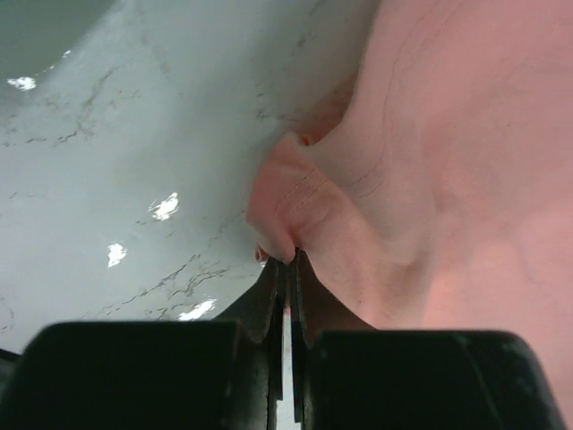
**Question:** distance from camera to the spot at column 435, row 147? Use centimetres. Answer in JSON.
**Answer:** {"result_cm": 13}

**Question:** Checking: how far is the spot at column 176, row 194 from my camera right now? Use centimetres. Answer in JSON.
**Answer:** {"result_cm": 12}

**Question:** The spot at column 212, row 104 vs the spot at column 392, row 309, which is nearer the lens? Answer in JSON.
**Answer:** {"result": "spot at column 212, row 104"}

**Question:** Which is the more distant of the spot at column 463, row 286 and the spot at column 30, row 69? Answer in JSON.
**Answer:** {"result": "spot at column 463, row 286"}

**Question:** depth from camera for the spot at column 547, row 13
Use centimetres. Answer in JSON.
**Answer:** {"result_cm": 11}

